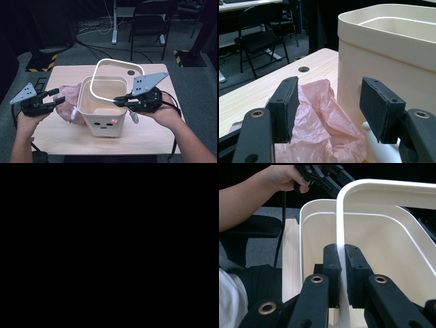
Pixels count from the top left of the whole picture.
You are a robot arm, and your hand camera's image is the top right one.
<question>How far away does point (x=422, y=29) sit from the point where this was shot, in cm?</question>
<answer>25.6 centimetres.</answer>
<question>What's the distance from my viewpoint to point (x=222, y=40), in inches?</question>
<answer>67.5 inches.</answer>
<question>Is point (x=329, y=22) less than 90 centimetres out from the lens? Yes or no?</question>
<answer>No.</answer>
